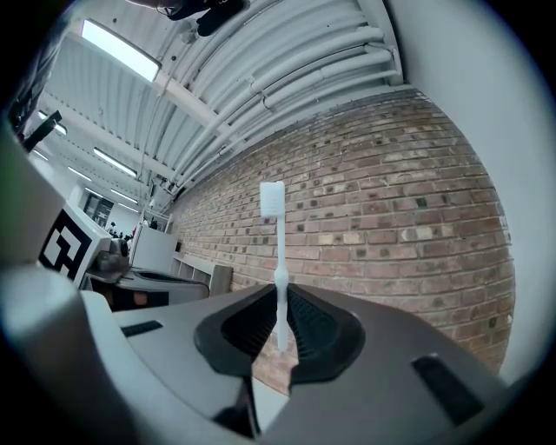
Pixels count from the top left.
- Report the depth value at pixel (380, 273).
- around 36.4 centimetres
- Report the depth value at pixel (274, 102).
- around 79.8 centimetres
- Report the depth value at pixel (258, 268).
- around 65.6 centimetres
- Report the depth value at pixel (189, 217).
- around 160.6 centimetres
